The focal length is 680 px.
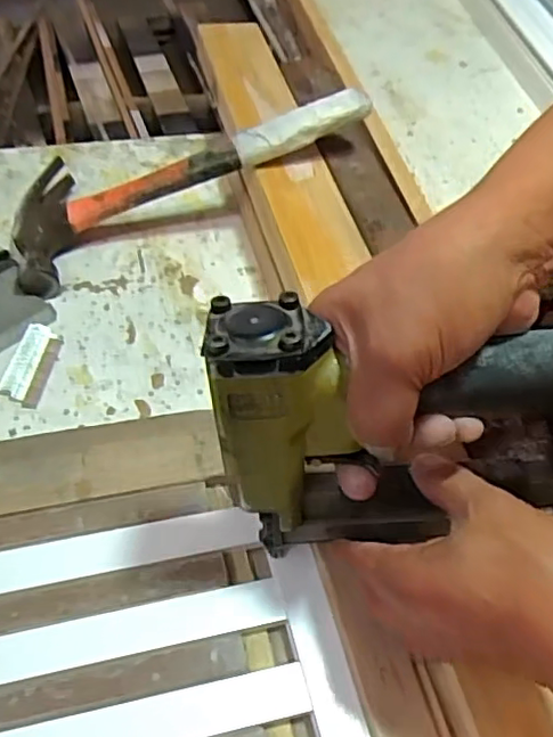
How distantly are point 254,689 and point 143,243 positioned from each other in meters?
0.38

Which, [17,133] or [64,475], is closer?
[64,475]

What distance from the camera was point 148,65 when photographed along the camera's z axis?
199.3cm

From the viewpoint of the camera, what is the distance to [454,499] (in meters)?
0.29

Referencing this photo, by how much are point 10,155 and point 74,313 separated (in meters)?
0.21

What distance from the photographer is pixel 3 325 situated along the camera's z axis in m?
0.50

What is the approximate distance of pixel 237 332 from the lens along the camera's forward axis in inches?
10.71

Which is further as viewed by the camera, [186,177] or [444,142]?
[444,142]

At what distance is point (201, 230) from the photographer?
595 mm

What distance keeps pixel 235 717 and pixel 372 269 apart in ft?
0.73

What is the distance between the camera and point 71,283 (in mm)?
539

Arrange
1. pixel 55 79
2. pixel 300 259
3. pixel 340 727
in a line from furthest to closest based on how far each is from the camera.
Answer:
pixel 55 79 > pixel 300 259 > pixel 340 727

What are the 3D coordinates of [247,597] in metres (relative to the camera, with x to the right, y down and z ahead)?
(-0.015, 0.124, 0.359)

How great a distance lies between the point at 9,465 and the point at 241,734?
0.668ft

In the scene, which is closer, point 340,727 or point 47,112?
point 340,727

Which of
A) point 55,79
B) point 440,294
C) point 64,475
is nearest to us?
point 440,294

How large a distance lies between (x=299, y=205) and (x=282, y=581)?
0.28m

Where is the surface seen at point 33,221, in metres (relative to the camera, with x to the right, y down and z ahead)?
(-0.191, -0.114, 0.543)

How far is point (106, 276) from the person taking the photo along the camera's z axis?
0.55 meters

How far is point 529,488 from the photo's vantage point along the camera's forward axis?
330 mm

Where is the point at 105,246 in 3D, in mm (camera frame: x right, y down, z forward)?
(-141, -99, 569)

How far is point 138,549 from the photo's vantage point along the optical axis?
1.213 ft
